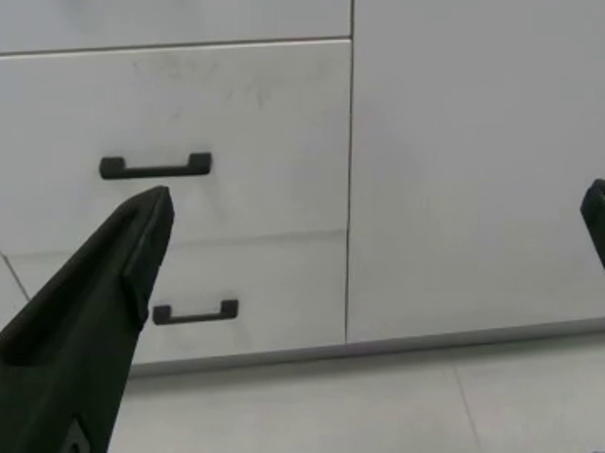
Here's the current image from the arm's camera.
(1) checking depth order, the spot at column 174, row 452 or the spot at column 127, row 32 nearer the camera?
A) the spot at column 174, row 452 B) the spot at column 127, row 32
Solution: B
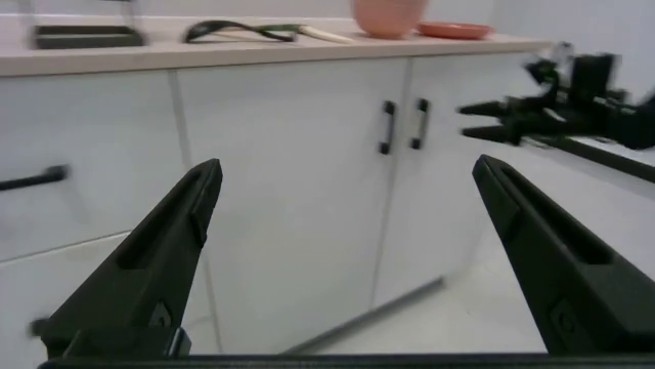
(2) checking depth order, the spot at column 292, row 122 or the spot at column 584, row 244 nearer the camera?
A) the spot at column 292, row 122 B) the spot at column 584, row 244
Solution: B
